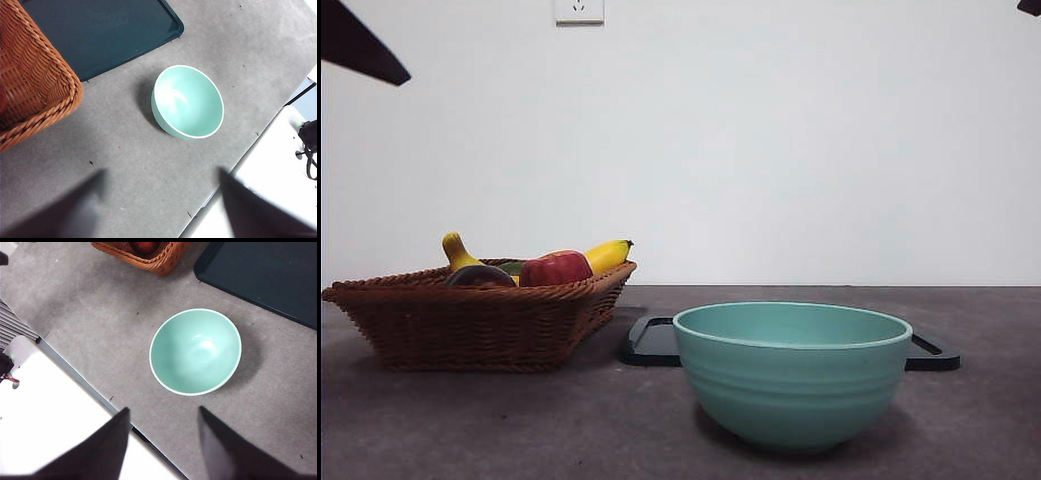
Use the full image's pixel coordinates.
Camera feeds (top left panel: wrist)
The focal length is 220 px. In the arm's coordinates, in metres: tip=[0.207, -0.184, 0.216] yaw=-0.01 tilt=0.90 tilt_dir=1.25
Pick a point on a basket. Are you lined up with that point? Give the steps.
Basket: pixel (34, 84)
Where the gripper would land if lowered vertically: (107, 209)
Gap right in the picture ≈ -0.113 m
Gap up in the picture ≈ 0.145 m
Picture right, in the arm's axes = (cos(yaw), sin(yaw)) = (cos(-0.01), sin(-0.01)) = (1.000, -0.010)
Picture up, in the arm's axes = (-sin(yaw), cos(yaw)) = (0.010, 1.000)
Move = gap right × picture right + gap up × picture up = -0.113 × (1.000, -0.010) + 0.145 × (0.010, 1.000) = (-0.112, 0.146) m
New position = tip + move = (0.207, -0.184) + (-0.112, 0.146) = (0.095, -0.038) m
Length of the move = √((-0.112)² + 0.146²) = 0.184 m
Lined up (within 0.02 m)? 0.184 ≥ 0.02, so no
